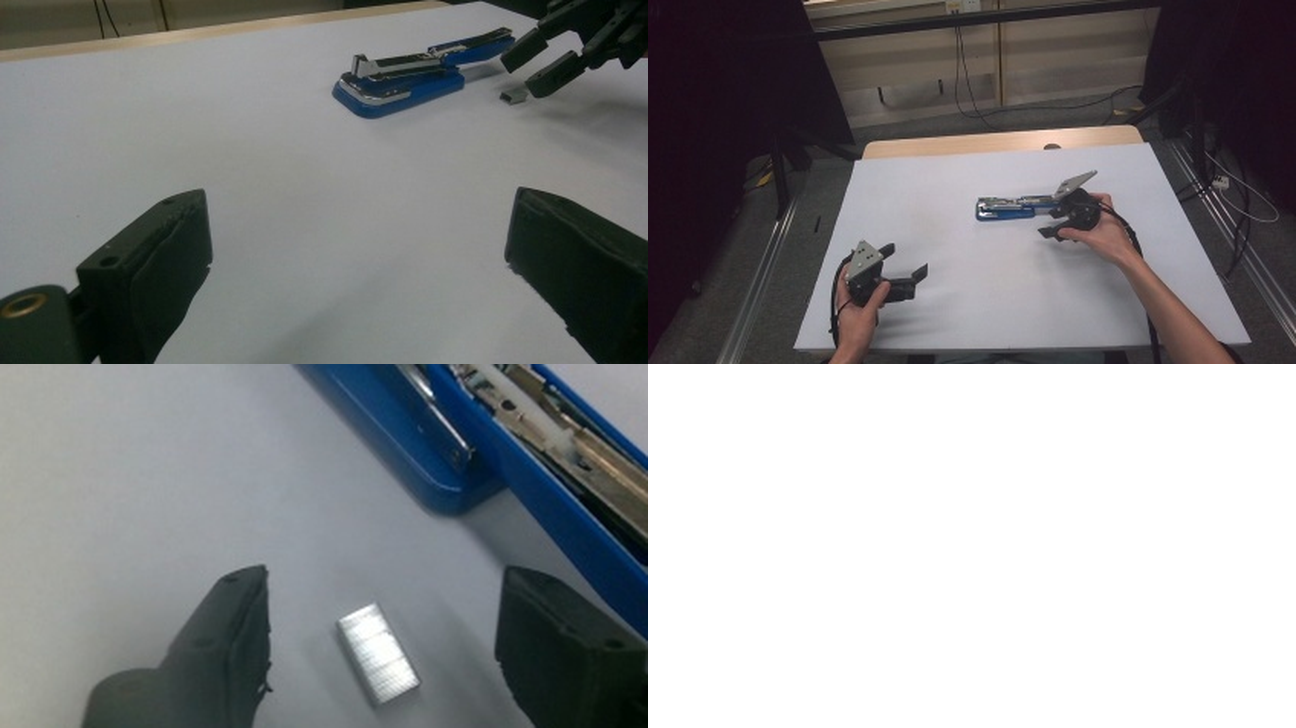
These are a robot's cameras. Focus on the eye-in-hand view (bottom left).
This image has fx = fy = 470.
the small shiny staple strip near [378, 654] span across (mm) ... 13
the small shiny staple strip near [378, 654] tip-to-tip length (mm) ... 24
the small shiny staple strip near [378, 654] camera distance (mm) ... 120
